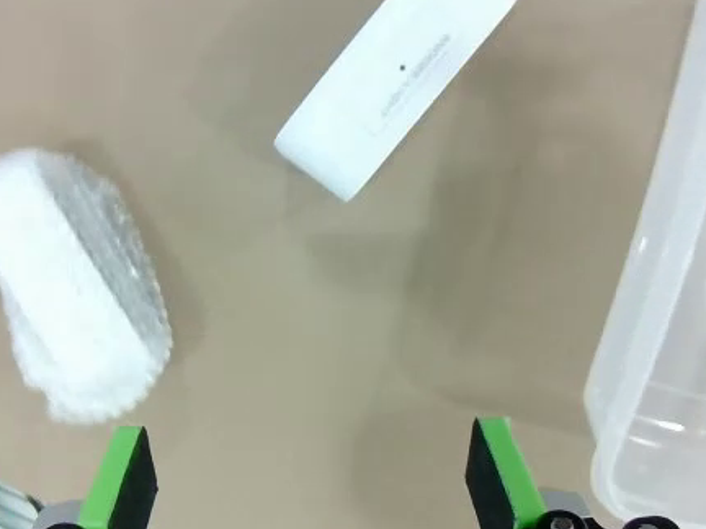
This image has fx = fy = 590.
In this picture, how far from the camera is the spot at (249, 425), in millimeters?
That's 388 mm.

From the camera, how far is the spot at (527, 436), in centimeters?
About 37.8 cm.

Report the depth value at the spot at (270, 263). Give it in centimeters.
The camera is 36.2 cm from the spot at (270, 263).

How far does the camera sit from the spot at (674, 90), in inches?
Its depth is about 12.7 in.

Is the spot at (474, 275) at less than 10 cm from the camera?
no

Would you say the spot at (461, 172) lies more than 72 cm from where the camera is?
no

